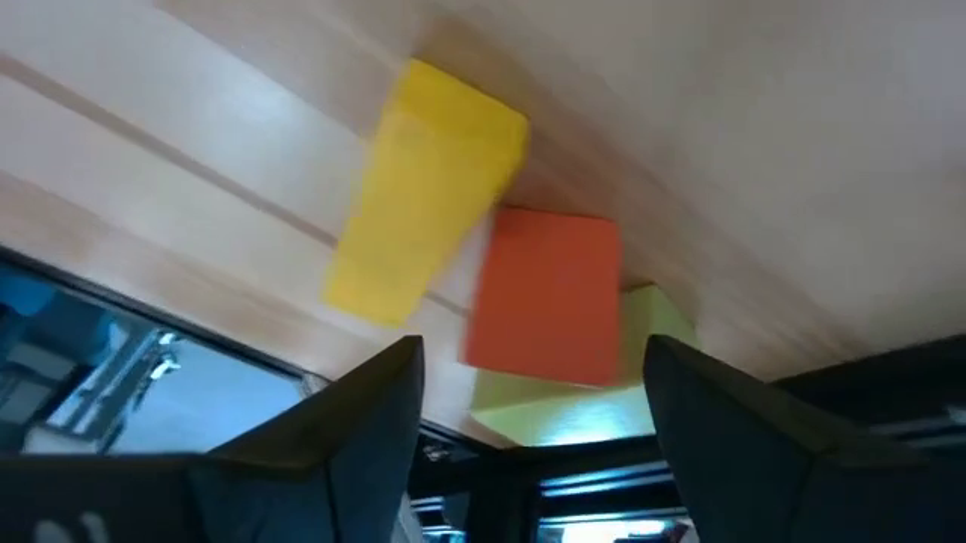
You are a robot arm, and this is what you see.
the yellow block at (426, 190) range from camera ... 100 mm.
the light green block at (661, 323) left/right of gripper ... Right.
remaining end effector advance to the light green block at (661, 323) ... 25 mm.
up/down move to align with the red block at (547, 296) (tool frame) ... Up 13 mm.
